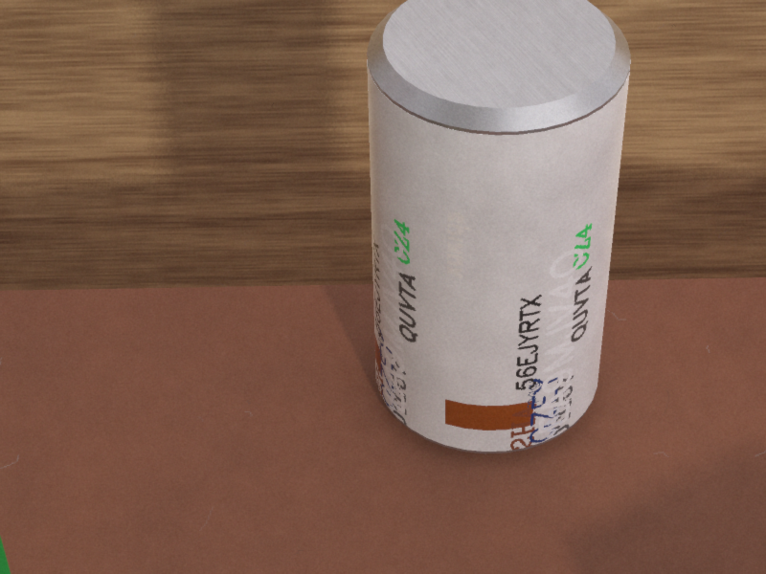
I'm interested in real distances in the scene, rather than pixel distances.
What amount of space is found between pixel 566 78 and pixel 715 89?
41.2cm

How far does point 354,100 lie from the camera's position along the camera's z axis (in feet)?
2.60

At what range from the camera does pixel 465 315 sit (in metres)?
0.43

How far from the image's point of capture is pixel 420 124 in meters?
0.40

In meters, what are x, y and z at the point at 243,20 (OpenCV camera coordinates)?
(-0.064, -0.123, 0.763)

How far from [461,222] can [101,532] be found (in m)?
0.14

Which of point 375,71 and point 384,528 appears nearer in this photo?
point 375,71

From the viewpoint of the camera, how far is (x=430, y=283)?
16.89 inches

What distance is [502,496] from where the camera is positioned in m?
0.46

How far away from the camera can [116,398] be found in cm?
49.1

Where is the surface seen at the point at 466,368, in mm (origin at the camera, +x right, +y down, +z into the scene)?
(23, 22, 445)

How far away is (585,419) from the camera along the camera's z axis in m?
0.48

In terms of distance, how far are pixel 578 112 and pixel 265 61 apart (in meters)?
0.40

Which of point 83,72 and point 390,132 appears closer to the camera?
point 390,132

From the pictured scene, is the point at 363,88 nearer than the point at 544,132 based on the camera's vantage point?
No

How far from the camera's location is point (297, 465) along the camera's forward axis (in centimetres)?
47.0

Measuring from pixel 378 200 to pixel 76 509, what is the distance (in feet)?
0.40
